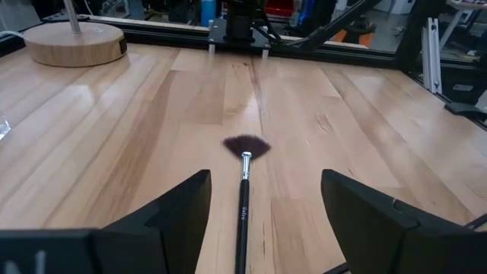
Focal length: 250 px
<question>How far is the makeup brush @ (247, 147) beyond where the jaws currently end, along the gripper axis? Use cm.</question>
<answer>14.5 cm</answer>
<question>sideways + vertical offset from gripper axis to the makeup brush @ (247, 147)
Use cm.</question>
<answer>0.9 cm left, 4.1 cm down</answer>
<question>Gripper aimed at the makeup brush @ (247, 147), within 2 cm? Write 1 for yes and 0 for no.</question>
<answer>0</answer>
